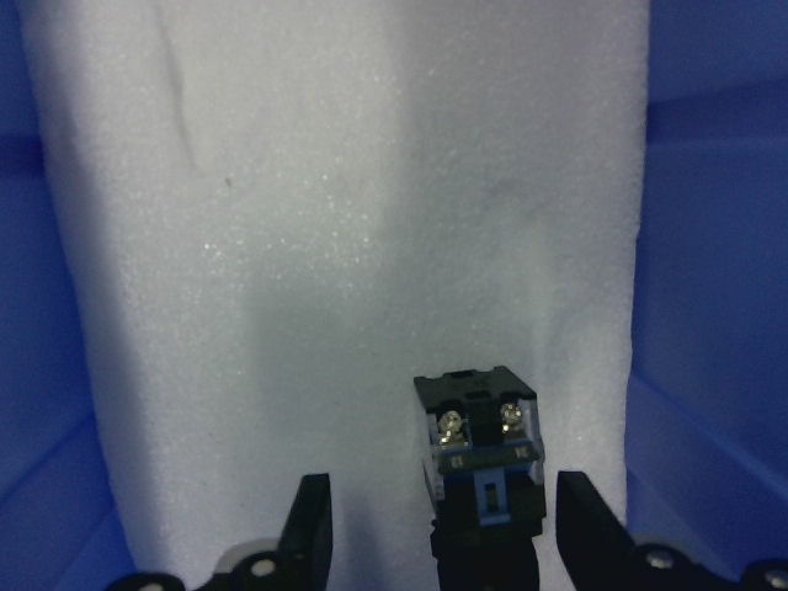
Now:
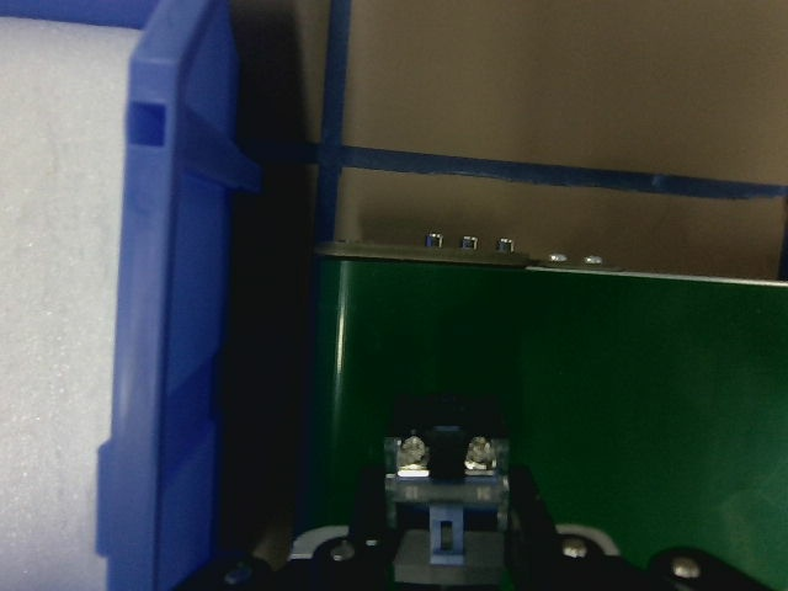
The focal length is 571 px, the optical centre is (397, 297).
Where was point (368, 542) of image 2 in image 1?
on the gripper
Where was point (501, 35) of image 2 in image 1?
out of view
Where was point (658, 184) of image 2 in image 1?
out of view
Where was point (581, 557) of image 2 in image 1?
on the gripper
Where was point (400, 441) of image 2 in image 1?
moved
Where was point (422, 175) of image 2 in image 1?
out of view
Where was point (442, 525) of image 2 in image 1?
moved
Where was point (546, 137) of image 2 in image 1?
out of view
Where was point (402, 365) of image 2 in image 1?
out of view
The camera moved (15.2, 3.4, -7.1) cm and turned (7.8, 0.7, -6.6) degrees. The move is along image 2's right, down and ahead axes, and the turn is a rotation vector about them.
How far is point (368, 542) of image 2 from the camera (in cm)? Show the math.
Match in image 1: it moves with the camera, so can't triangulate
Estimated depth ~ 11.8 cm
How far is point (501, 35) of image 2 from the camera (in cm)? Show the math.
Match in image 1: out of view, so can't triangulate
Estimated depth ~ 27.9 cm
